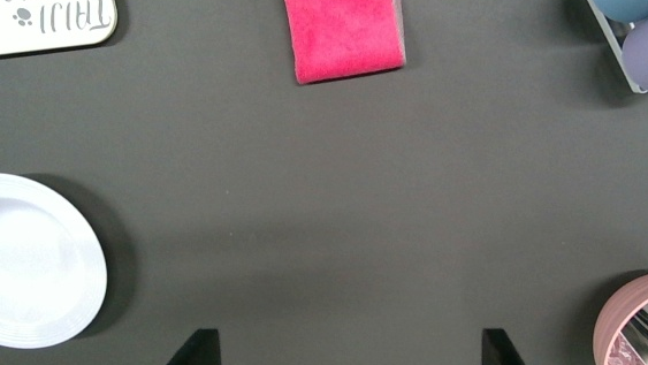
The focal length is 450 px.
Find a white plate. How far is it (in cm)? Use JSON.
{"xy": [52, 259], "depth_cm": 54.3}
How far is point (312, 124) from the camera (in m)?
0.51
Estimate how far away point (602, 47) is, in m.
0.49
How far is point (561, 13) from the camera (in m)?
0.48
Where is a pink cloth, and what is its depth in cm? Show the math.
Position in the image: (343, 4)
Endpoints: (289, 25), (399, 7)
Apparent size = √((399 − 289)² + (25 − 7)²) = 111 px
Real size ≈ 11.8 cm
Depth = focal length × real size / apparent size = 450 × 11.8 / 111 = 47.8 cm
